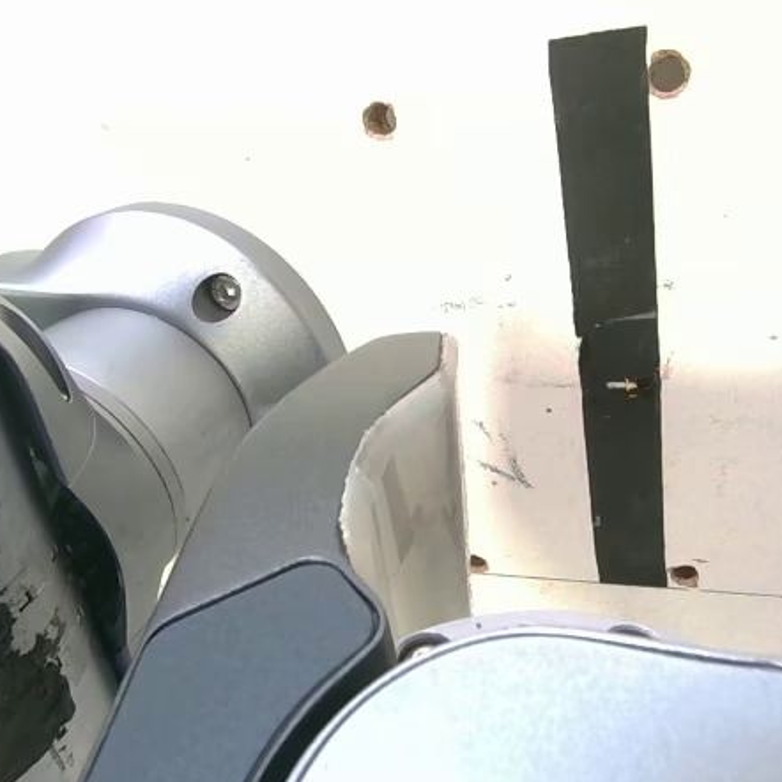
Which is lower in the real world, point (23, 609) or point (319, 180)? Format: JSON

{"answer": "point (319, 180)"}

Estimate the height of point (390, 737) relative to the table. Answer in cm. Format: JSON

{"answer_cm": 13.1}

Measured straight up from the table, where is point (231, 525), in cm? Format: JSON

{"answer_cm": 10.9}

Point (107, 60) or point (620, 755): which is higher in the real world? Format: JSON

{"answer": "point (620, 755)"}

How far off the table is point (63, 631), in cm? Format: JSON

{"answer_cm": 9.3}

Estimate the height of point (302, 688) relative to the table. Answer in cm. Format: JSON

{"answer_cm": 12.6}

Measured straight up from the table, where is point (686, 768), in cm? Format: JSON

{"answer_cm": 12.9}

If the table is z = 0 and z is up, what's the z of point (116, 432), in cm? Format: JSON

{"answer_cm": 6.0}

